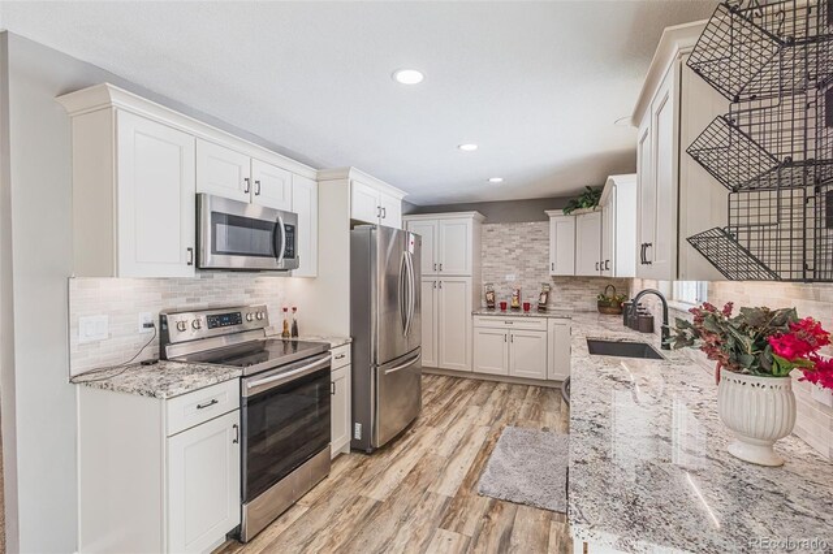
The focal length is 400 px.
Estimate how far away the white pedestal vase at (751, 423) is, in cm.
102.4
